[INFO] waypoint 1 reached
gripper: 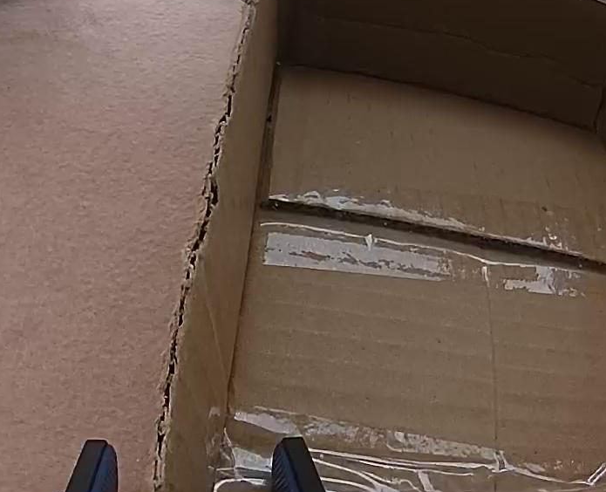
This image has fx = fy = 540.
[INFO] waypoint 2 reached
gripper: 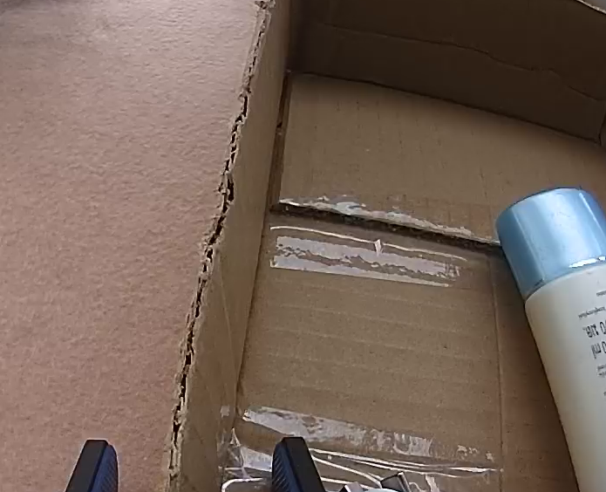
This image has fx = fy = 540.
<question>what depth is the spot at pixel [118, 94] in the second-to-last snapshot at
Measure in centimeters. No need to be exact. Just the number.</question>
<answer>18</answer>
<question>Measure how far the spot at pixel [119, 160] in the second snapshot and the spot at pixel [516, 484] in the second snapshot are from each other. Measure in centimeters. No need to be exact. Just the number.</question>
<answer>15</answer>
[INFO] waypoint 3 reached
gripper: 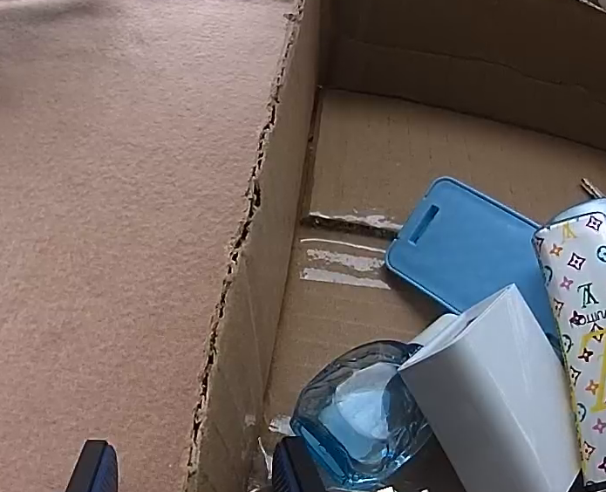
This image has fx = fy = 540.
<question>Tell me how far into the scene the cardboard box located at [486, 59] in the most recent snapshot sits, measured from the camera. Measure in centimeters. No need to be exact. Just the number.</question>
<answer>18</answer>
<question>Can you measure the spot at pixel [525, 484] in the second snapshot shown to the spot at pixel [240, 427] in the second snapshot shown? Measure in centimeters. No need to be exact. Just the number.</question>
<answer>7</answer>
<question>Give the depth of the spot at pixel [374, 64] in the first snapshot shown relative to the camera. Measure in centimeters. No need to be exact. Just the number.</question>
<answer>19</answer>
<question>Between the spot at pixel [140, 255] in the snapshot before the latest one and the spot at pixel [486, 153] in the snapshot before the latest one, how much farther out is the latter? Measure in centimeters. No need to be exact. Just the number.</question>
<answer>4</answer>
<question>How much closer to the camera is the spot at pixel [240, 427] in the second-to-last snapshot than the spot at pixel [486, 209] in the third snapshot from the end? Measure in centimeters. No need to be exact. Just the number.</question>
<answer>5</answer>
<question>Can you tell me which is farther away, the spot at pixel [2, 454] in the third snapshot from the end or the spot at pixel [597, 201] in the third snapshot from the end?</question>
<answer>spot at pixel [597, 201] in the third snapshot from the end</answer>
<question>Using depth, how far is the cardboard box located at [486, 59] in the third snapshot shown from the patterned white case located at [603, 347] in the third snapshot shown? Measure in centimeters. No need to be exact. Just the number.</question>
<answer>12</answer>
